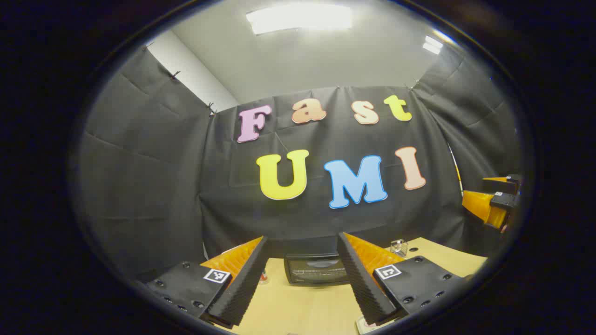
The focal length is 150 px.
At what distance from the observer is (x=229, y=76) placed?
2.47 meters

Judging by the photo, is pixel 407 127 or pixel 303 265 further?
pixel 407 127

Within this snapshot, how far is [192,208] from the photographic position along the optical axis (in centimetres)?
86.4

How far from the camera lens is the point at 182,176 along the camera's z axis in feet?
2.84

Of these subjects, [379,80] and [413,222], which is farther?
[379,80]

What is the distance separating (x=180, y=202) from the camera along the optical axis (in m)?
0.78

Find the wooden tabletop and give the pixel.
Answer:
[298,307]

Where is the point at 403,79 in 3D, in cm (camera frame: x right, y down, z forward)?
(222.0, -213.8, 194.3)

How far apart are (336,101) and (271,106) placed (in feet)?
1.98

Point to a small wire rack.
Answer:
(399, 247)

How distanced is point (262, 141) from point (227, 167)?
0.36 metres

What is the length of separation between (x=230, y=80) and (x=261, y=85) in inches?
31.21

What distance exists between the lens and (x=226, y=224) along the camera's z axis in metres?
0.92

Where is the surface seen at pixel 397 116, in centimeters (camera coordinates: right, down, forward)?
(82.1, -50.2, 95.4)

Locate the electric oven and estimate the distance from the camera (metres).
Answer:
[317,269], 0.457 metres

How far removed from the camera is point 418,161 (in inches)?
30.93

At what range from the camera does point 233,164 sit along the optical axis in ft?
3.54

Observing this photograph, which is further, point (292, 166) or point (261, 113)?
point (261, 113)

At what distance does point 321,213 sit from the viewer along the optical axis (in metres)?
0.85

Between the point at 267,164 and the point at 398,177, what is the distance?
886 mm
